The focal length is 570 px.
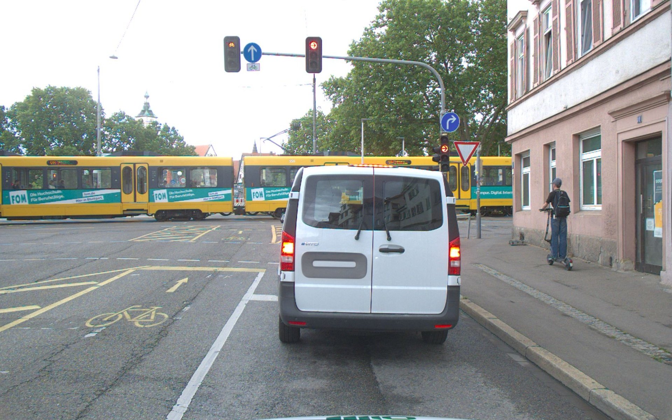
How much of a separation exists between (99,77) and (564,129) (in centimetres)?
4066

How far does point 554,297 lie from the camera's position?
8946 mm

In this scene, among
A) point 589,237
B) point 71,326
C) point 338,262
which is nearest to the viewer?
point 338,262

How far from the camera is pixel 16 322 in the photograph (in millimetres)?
6958

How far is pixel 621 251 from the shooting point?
11.6m

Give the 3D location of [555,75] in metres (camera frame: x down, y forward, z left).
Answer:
(-3.34, 15.12, -5.72)

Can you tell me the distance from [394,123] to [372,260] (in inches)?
1482

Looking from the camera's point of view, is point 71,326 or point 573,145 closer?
point 71,326

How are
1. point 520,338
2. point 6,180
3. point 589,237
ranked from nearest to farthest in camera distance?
point 520,338 < point 589,237 < point 6,180

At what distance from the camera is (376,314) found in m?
5.41

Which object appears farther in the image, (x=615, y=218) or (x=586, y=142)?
(x=586, y=142)

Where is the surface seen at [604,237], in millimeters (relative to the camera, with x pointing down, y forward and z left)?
(638, 12367, -5766)

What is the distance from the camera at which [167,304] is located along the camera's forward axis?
8.12 meters

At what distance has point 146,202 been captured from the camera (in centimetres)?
3074

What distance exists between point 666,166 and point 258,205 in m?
24.2

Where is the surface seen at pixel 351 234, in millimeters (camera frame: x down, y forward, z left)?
(252, 5423, -96)

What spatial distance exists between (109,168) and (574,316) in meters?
27.9

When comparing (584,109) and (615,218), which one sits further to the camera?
(584,109)

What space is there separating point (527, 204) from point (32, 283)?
48.2 feet

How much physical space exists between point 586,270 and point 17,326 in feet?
33.7

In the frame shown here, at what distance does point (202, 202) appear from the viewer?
31.3m

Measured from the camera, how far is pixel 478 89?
4314 cm

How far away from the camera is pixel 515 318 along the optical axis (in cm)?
711
